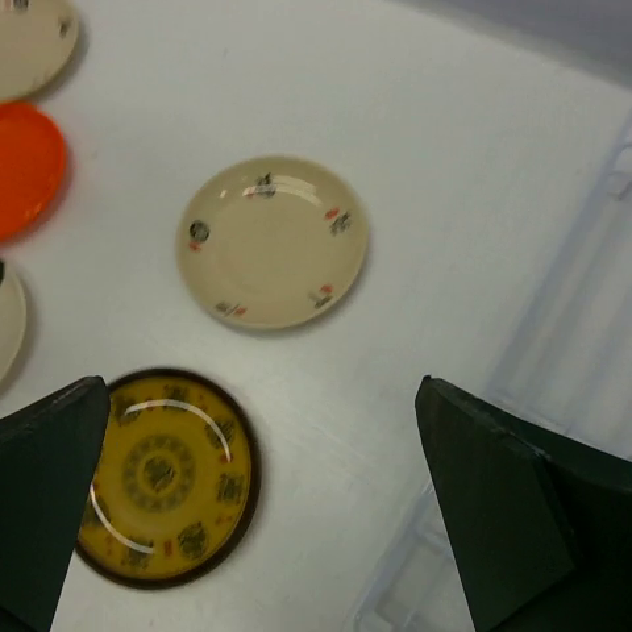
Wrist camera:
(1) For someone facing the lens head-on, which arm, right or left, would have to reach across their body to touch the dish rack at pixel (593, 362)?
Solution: right
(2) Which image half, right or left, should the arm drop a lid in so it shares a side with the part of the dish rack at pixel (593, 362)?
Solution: right
